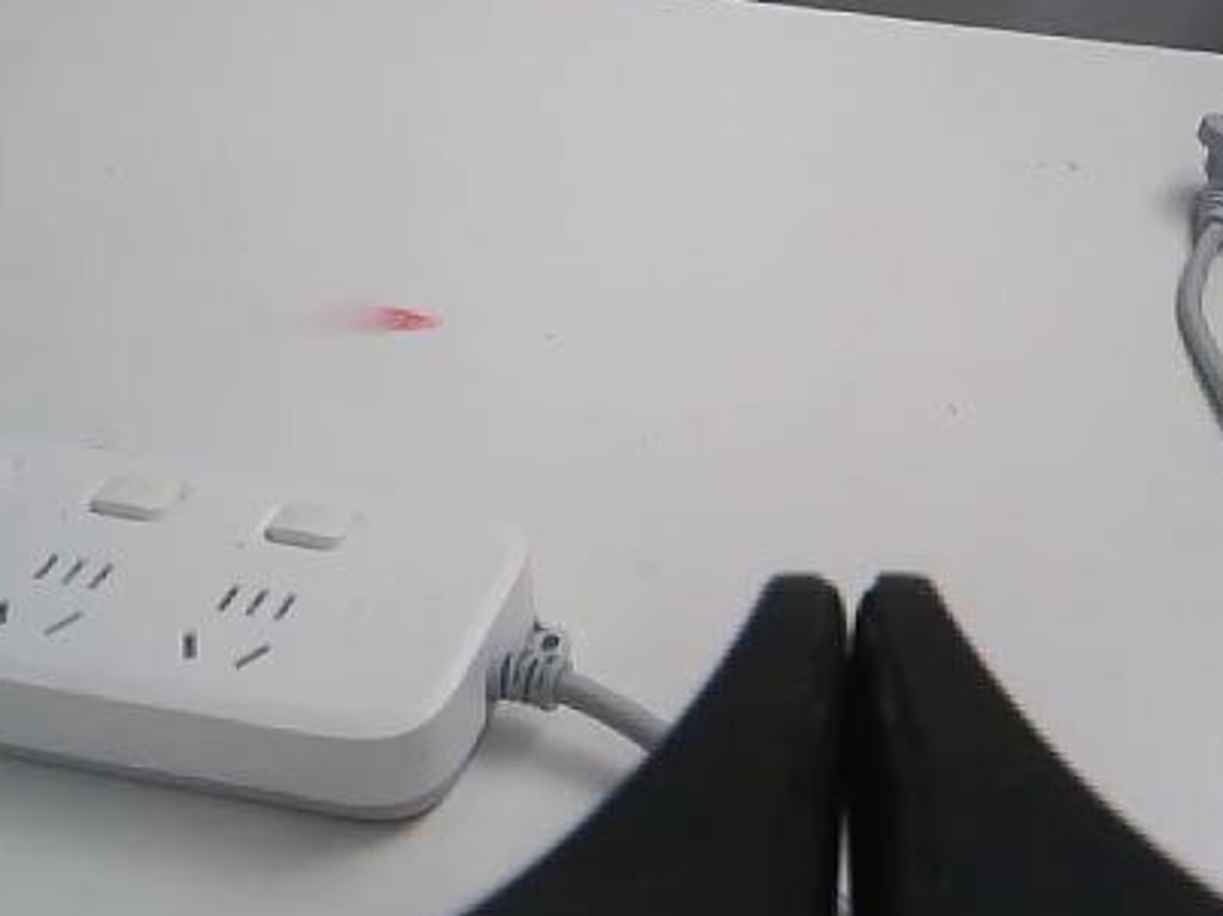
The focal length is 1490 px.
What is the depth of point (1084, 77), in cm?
63.8
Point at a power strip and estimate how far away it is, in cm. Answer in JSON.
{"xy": [153, 617], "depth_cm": 30.7}
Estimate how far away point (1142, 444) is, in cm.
42.9
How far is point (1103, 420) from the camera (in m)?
0.44
